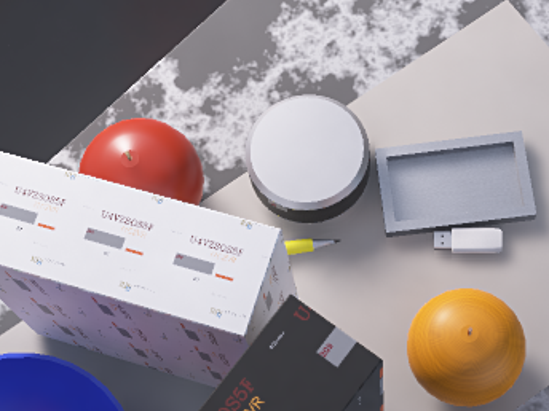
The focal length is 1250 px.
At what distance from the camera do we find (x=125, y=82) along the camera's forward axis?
1951 millimetres

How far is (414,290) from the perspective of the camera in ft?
2.758

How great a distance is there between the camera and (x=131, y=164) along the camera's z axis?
0.806 metres

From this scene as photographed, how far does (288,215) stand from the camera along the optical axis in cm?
85.2
